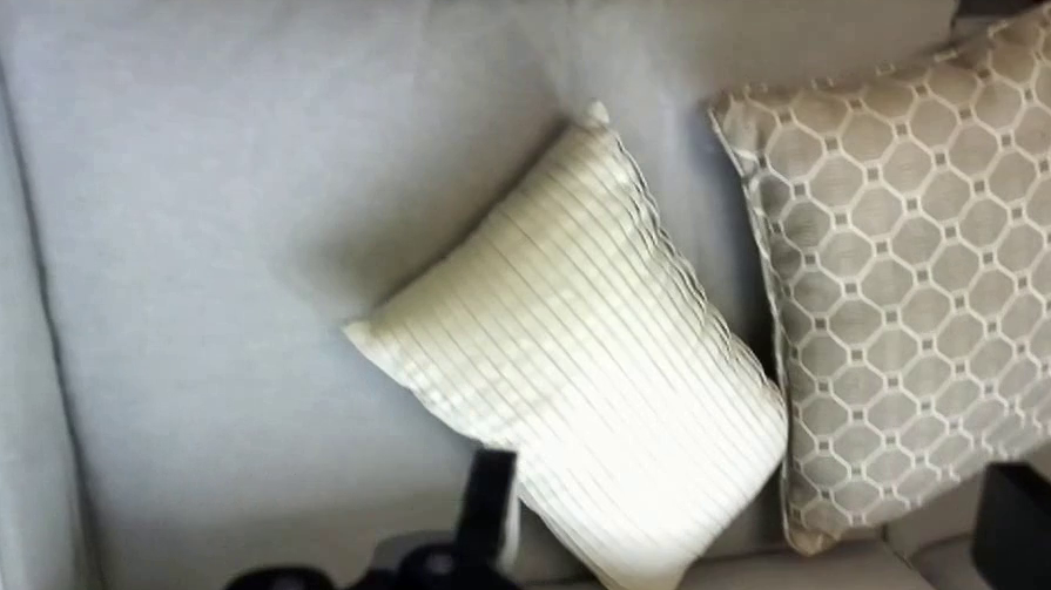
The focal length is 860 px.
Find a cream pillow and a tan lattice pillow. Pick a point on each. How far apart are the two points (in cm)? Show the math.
Cream pillow: pixel (611, 373), depth ≈ 73.7 cm
Tan lattice pillow: pixel (964, 253), depth ≈ 77.2 cm
Difference in the image plane ≈ 33.6 cm
Depth difference = 77.2 − 73.7 = 3.5 cm
Distance = √(difference in the image plane² + depth difference²) = √(33.6² + 3.5²) = 33.8 cm
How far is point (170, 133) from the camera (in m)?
0.699
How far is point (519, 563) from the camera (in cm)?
88.4
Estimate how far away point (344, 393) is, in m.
0.788
